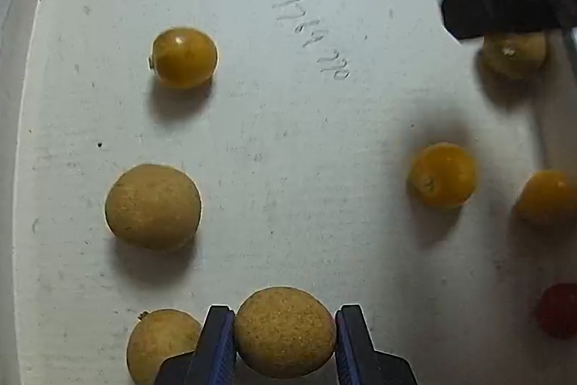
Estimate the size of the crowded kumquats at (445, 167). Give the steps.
Actual span: about 2.2 cm
Edges: (433, 208), (453, 143)
Apparent span = sqrt((453 - 433)^2 + (208 - 143)^2) = 68 px
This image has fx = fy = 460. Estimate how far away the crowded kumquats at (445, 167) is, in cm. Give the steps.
Distance = focal length * actual span / apparent span = 460 * 2.2 / 68 = 14.9 cm
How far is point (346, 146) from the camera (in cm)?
15.2
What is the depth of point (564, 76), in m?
0.14
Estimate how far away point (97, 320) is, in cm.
13.6
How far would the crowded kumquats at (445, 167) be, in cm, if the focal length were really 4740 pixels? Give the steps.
Distance = focal length * actual span / apparent span = 4740 * 2.2 / 68 = 153.4 cm
